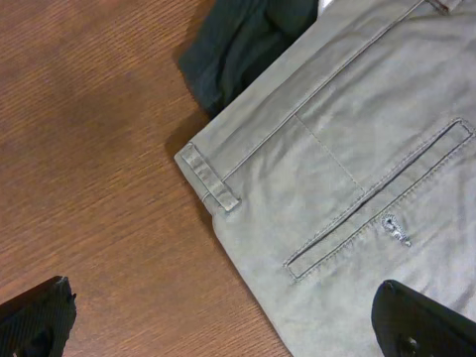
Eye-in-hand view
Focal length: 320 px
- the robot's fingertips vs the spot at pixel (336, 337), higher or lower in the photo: Higher.
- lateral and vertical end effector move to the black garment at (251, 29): Right: 18 mm, then up: 72 mm.
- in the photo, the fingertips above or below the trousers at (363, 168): Below.
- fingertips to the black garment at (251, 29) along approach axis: 174 mm.
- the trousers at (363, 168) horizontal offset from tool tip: Right: 88 mm.
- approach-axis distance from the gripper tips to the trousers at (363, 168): 116 mm.
